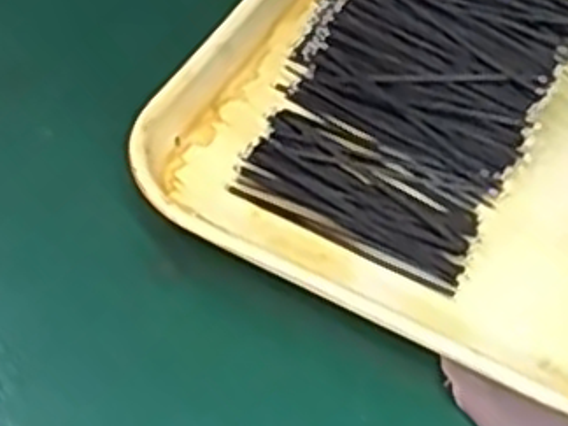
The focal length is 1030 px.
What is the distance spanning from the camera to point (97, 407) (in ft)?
1.165

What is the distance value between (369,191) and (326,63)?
7.4 centimetres

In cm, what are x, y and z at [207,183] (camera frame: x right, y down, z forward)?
(-3.1, -1.2, 42.2)

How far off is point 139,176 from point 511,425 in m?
0.157

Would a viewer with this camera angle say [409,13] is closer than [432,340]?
No

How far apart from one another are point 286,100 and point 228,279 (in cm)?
9.7

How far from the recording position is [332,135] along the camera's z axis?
17.52 inches

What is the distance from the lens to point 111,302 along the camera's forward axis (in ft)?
1.254

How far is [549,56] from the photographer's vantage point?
0.472m

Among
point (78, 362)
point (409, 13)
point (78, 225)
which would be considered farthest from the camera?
point (409, 13)

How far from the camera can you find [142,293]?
388mm

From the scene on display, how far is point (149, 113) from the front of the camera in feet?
1.352

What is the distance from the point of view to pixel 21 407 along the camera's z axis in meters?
0.351

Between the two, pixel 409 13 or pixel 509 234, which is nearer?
pixel 509 234

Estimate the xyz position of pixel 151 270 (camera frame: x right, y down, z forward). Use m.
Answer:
(-0.051, 0.022, 0.394)

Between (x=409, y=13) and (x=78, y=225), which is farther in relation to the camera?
(x=409, y=13)

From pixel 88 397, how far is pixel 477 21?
25.0 cm

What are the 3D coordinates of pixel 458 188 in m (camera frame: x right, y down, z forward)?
(0.069, -0.011, 0.436)

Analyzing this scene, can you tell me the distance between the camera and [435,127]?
45.2 centimetres

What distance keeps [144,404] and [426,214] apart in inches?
5.47

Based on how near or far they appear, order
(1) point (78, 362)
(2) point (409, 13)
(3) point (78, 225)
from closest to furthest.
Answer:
(1) point (78, 362), (3) point (78, 225), (2) point (409, 13)

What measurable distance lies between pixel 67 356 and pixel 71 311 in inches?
0.76

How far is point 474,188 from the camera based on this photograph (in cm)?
43.8
